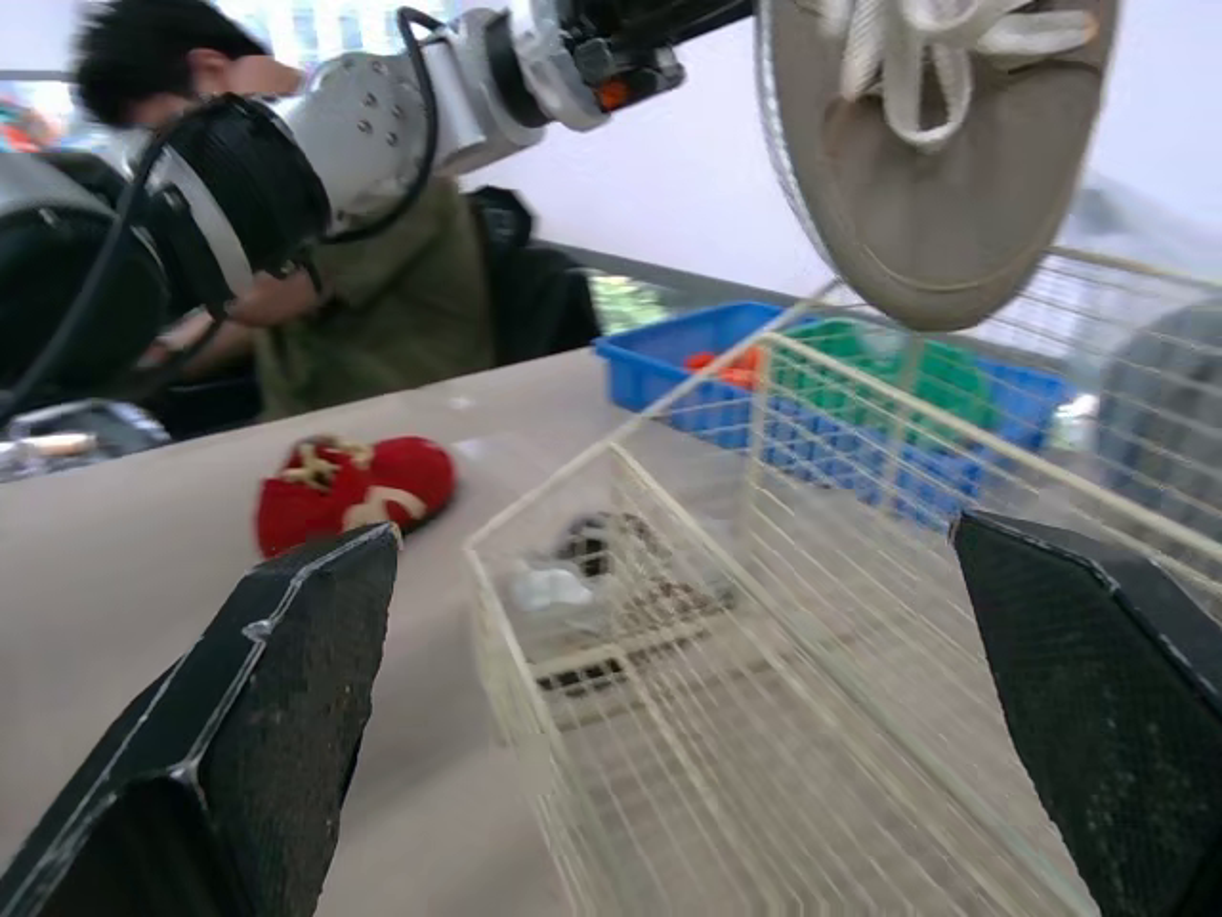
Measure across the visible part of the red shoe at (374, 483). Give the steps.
True size ≈ 12.4 cm
Edges: (260, 503), (452, 470)
Apparent size = √((452 - 260)² + (503 - 470)²) = 195 px
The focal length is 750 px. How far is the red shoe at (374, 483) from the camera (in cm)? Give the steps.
Depth = focal length × true size / apparent size = 750 × 12.4 / 195 = 47.7 cm
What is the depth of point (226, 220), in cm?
27.7
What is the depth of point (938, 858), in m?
0.278
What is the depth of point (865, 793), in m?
0.305
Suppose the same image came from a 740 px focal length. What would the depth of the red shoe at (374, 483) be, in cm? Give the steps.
Depth = focal length × true size / apparent size = 740 × 12.4 / 195 = 47.1 cm
